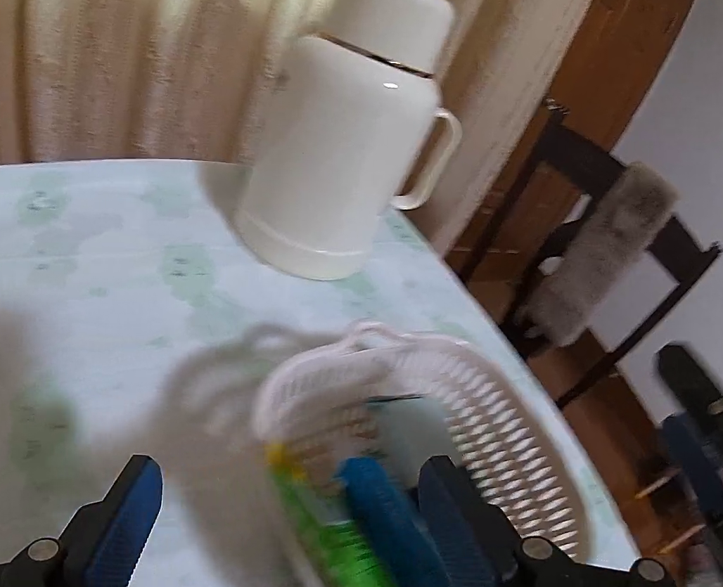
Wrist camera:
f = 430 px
Question: Point to the white thermos jug, then give the depth in meters.
Answer: (349, 138), 0.291 m

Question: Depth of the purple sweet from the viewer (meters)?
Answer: This photo doesn't show any purple sweet.

Question: camera to the green packet distance pls
(Unit: meters)
Answer: Its depth is about 0.120 m.

